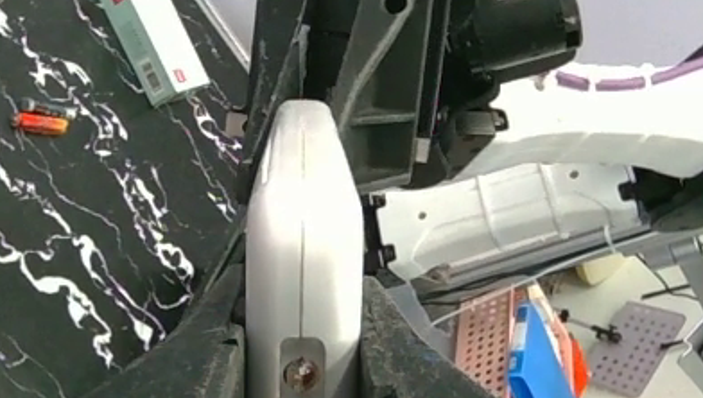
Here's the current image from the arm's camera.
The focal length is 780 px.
Between the spot at pixel [248, 309] and the spot at pixel [628, 312], the object deeper in the scene is the spot at pixel [628, 312].
The distance between the lens and the spot at pixel [235, 85] is 81.2 cm.
The Euclidean distance from the spot at pixel [235, 85] to the spot at pixel [693, 345] measures 55.1 cm.
The direct distance between the spot at pixel [332, 321] and the spot at pixel [628, 312] works out to 328.5 cm.
From where the picture was taken, the spot at pixel [332, 321] is about 10.6 cm away.
The spot at pixel [248, 309] and the spot at pixel [171, 54] are 59.6 cm apart.
